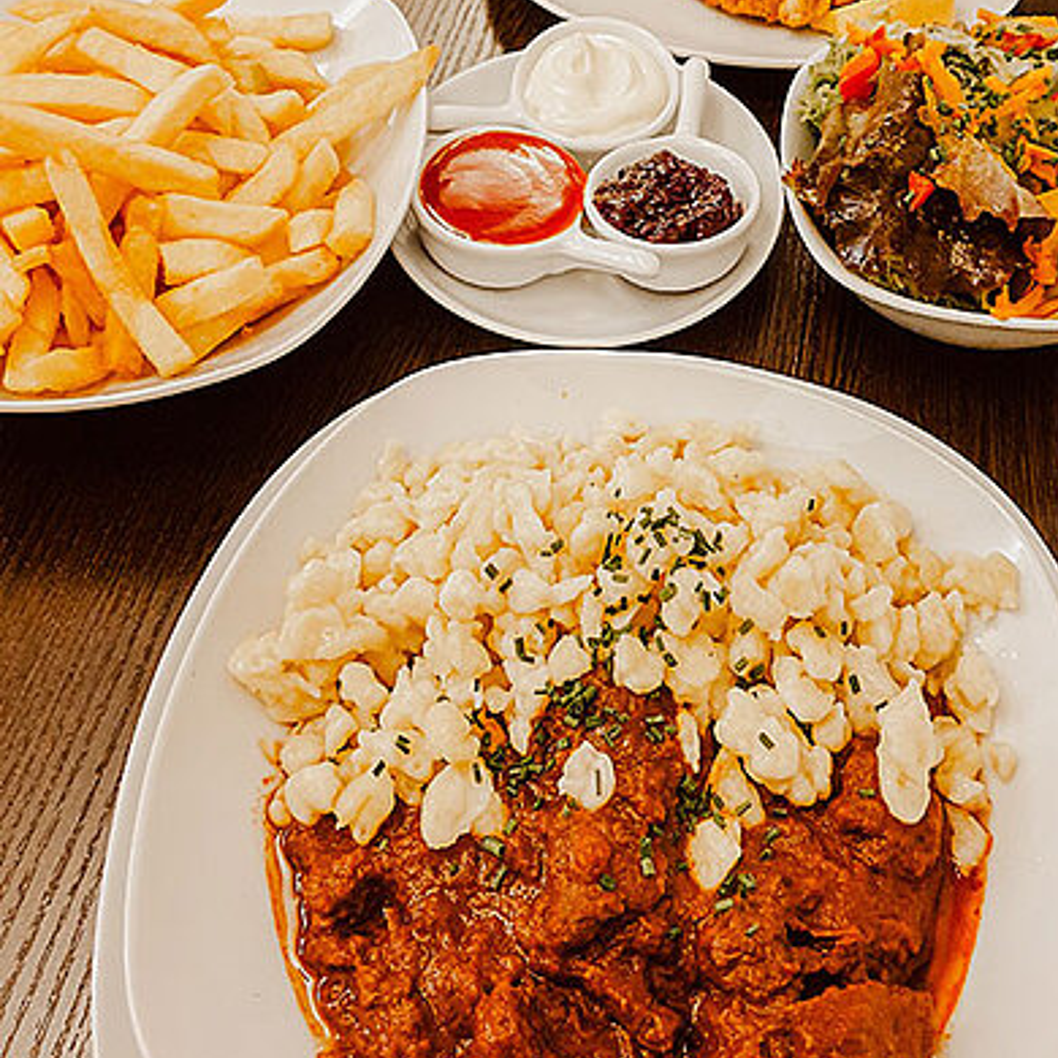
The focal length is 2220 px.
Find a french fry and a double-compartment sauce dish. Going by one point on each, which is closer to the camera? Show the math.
French fry: at (115, 269), depth ≈ 85.5 cm
Double-compartment sauce dish: at (552, 188), depth ≈ 97.0 cm
Depths: 85.5 < 97.0
Closer: french fry
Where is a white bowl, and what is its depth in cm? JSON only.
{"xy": [986, 324], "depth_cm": 89.8}
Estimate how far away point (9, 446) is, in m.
0.895
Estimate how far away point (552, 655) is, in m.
0.784
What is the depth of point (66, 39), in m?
0.932
